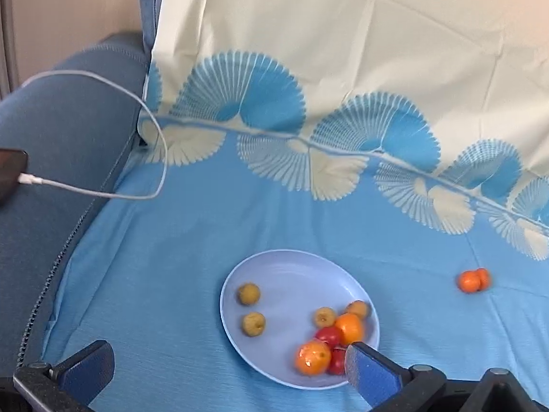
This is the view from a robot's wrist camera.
[request] check: width of the tomato @ (x=312, y=358) < 80 millimetres?
A: Yes B: No
[reply] A
[request] When you look at this picture and think about how far things are from the camera, which would you say is nearer, the brown-yellow round fruit @ (x=254, y=322) or the pale blue plate?
A: the brown-yellow round fruit B: the pale blue plate
[reply] A
[request] What is the true 3D distance from the brown-yellow round fruit @ (x=254, y=322) to the tomato @ (x=312, y=358)?
A: 36 millimetres B: 74 millimetres C: 25 millimetres D: 52 millimetres
[reply] B
